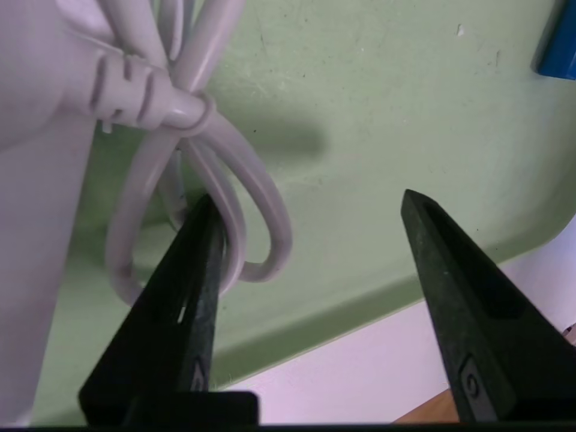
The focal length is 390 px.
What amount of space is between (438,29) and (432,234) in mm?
85

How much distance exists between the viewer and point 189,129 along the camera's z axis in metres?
0.080

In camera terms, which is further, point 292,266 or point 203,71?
point 292,266

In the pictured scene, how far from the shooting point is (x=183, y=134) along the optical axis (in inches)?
3.20

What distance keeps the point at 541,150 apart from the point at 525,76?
0.056m

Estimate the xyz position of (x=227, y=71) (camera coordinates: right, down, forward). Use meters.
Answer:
(-0.017, -0.041, 0.110)

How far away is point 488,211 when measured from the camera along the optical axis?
0.218 meters

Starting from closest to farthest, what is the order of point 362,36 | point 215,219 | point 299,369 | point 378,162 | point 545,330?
point 545,330, point 215,219, point 362,36, point 378,162, point 299,369

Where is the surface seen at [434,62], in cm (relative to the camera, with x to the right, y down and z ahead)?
(5.6, -5.9, 14.9)

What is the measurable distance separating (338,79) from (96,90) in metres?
0.088

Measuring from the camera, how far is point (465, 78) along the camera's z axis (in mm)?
162

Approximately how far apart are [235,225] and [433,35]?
10.4 centimetres

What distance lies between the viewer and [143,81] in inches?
2.60

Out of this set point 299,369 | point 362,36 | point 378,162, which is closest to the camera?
point 362,36

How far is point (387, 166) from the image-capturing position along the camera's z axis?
0.531 feet

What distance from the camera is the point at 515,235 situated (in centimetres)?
24.5

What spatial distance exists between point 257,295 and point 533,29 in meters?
0.165

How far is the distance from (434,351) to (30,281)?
260mm

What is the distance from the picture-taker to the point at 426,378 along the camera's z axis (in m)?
0.288

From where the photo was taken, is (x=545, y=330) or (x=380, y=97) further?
(x=380, y=97)

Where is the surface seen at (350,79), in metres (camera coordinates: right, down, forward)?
(0.022, -0.047, 0.133)

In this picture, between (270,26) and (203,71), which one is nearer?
(203,71)

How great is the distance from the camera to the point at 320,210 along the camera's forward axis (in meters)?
0.153
